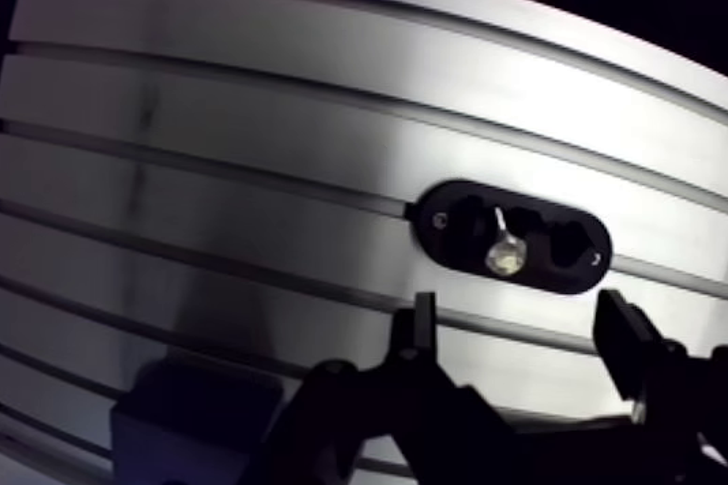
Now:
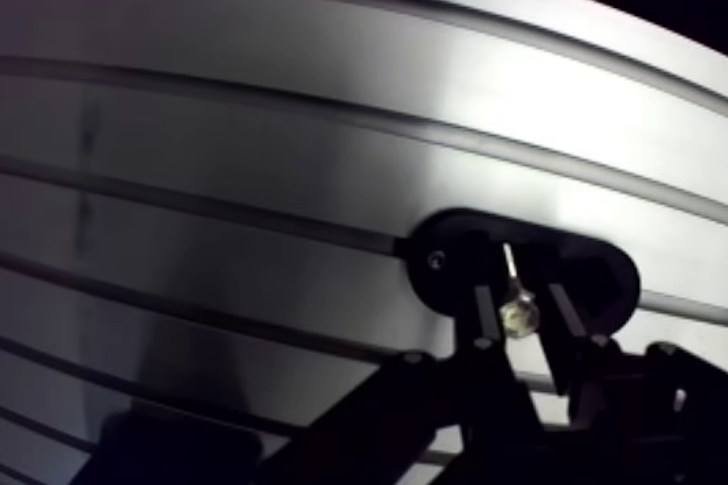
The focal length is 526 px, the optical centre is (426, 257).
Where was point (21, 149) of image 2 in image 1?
[82, 124]
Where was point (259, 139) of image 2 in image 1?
[296, 120]
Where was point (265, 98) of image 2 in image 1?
[301, 88]
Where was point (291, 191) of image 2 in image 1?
[321, 163]
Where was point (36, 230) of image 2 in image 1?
[91, 195]
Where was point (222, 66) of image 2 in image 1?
[267, 59]
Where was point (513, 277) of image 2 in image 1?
[502, 229]
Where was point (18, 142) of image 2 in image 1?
[80, 118]
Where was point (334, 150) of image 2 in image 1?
[358, 130]
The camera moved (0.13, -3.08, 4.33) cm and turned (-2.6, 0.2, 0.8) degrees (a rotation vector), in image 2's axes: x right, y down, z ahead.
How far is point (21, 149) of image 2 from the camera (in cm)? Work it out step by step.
Same point in image 1: (82, 124)
Lens distortion: too large to triangulate
Estimated depth ≈ 19.5 cm
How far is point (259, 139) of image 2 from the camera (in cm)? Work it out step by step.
Same point in image 1: (296, 120)
Lens distortion: too large to triangulate
Estimated depth ≈ 20.4 cm
